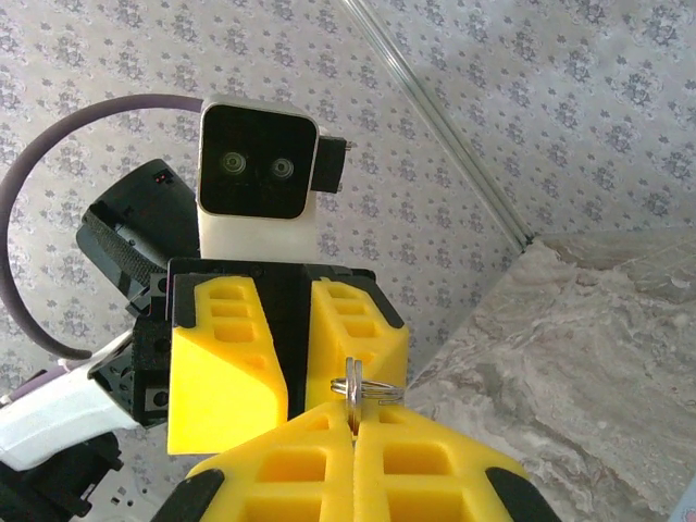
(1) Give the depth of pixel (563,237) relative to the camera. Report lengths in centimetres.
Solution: Roughly 84.0 cm.
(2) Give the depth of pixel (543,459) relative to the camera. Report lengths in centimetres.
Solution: Roughly 50.5 cm.
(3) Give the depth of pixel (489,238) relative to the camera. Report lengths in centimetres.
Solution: Roughly 93.9 cm.
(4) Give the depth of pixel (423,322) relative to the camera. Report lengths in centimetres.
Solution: Roughly 88.5 cm.
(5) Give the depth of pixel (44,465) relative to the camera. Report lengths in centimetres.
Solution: Roughly 32.7 cm.
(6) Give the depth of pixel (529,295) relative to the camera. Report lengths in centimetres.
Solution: Roughly 77.2 cm.
